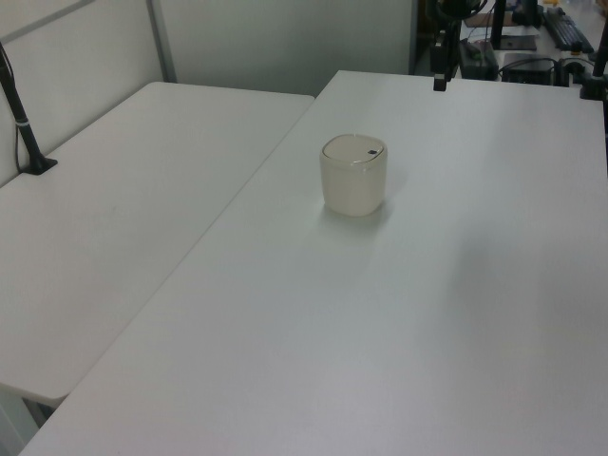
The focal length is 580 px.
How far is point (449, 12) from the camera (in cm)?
92.4
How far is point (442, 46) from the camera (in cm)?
93.2
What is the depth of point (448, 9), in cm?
92.1
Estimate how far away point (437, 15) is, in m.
0.934
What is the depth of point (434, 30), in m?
0.970
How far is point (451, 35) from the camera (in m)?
0.961
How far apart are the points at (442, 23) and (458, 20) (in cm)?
2.6
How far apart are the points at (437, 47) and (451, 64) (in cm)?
10.9
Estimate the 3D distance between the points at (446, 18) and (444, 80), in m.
0.110
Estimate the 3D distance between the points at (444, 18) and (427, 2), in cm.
3.9
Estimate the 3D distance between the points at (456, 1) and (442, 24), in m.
0.040
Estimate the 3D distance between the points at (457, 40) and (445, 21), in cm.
7.2
